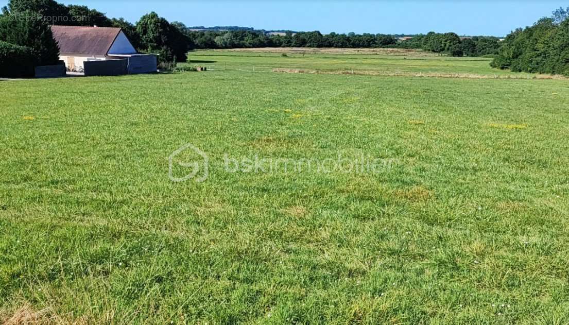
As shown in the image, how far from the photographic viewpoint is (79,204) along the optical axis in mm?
5891

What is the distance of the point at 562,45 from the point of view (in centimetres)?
6000

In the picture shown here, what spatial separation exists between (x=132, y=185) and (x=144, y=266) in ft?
9.35

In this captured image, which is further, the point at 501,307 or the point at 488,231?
the point at 488,231

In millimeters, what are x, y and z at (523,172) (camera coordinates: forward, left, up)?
(8320, -4524, -185)

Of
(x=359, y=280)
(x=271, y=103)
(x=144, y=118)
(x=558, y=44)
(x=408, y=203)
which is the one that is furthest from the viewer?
(x=558, y=44)

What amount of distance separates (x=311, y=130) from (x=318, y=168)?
13.7 ft

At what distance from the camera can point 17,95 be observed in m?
19.4

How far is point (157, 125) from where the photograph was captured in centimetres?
1255

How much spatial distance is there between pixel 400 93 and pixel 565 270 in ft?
70.9

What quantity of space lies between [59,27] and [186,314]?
54897 mm

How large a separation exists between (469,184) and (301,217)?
341 centimetres

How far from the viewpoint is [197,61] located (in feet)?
240

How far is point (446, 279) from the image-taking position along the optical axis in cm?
415

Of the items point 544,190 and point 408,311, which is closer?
point 408,311

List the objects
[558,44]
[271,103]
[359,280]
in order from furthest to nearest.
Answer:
[558,44] > [271,103] > [359,280]

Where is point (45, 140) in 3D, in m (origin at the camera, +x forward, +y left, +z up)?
(10.06, 5.48, 0.51)

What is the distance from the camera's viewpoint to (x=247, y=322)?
341cm

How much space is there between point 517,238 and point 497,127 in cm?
960

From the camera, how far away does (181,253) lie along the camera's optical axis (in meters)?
4.56

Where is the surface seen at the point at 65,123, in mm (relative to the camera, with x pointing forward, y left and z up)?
(12305, 6129, 1082)

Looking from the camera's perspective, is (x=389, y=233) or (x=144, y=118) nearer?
(x=389, y=233)

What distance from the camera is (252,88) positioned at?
27297 millimetres
